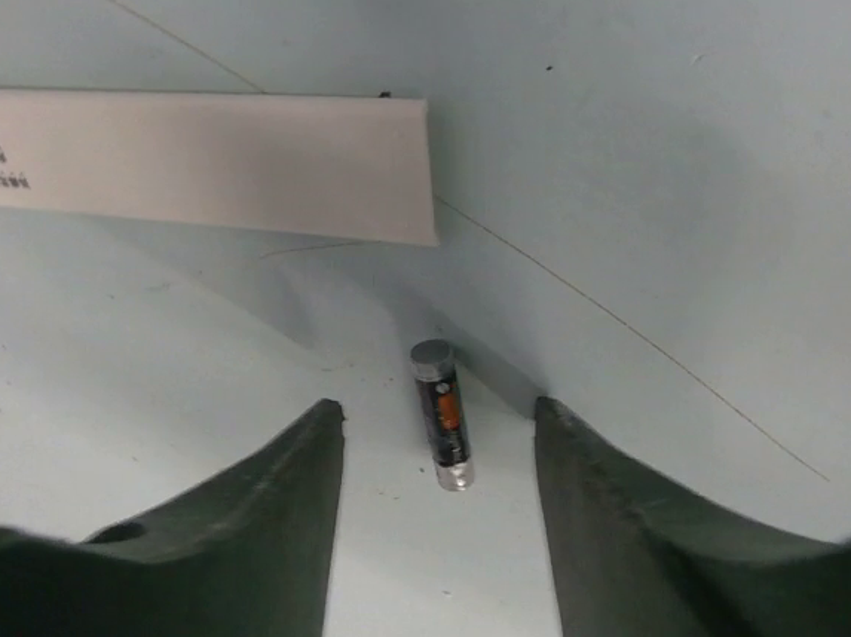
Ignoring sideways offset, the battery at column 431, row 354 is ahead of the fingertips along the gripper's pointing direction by 9 millimeters.
